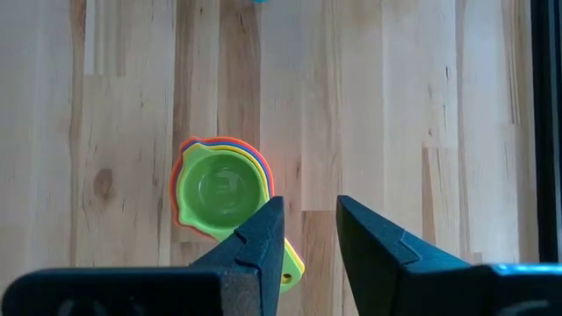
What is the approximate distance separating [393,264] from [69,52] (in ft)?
1.151

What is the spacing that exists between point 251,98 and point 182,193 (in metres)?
0.126

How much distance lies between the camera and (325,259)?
299 millimetres

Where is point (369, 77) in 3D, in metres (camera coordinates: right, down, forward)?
(0.092, -0.090, 0.313)

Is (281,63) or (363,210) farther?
(281,63)

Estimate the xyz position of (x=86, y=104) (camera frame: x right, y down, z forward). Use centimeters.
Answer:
(-19.9, -5.5, 28.1)

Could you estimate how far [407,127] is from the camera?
315mm

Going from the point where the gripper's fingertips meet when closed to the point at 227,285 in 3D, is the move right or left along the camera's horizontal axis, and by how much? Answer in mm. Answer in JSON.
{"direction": "left", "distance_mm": 18}

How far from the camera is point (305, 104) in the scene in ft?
0.999

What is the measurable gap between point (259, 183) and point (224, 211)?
0.119 feet

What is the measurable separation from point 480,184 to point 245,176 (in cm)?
26.9

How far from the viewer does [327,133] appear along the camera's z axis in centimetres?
30.5

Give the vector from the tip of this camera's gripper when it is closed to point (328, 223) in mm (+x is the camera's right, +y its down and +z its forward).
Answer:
(35, 50, 192)

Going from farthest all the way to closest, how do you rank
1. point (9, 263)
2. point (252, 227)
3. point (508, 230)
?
1. point (508, 230)
2. point (9, 263)
3. point (252, 227)

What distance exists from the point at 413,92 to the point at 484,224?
0.169 meters

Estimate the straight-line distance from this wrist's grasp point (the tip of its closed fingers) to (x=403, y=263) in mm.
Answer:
52

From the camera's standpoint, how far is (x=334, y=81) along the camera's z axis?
0.309 meters

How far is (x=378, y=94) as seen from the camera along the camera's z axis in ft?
1.028

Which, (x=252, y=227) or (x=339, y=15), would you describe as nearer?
(x=252, y=227)

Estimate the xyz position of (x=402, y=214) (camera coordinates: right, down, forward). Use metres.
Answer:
(0.127, 0.061, 0.309)

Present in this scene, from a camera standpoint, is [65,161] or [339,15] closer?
[65,161]

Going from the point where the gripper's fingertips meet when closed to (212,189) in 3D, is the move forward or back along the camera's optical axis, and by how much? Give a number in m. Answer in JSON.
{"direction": "forward", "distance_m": 0.126}

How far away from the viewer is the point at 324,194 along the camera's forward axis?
0.302 m

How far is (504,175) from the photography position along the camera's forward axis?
0.323 meters

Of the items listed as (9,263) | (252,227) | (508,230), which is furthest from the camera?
(508,230)

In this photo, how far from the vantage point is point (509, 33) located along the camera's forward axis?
0.333 meters

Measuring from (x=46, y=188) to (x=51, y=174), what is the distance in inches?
0.55
